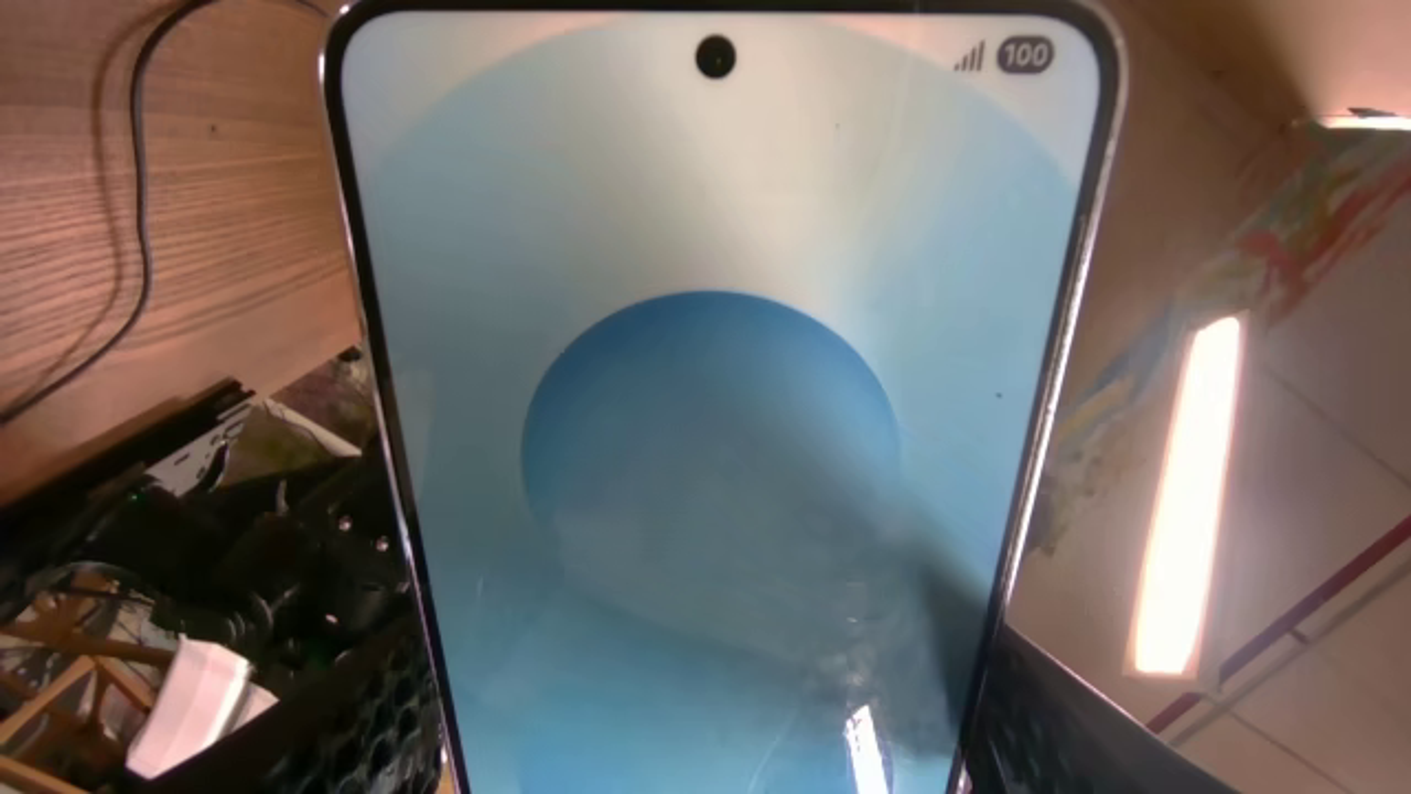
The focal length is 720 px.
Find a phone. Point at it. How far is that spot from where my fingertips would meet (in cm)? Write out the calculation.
Where the fingertips would meet: at (699, 651), depth: about 9.5 cm
Phone: at (717, 210), depth: about 6.5 cm
Ahead = object depth - fingertip depth = 6.5 - 9.5 = -3.0 cm
Right of the fingertips: about 0.2 cm
Down from the fingertips: about -5.1 cm
Straight-line distance = sqrt(ahead^2 + right^2 + down^2) = sqrt((-3.0)^2 + 0.2^2 + (-5.1)^2) = 5.9 cm
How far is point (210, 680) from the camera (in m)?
0.493
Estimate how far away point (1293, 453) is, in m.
2.228
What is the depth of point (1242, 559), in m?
2.174
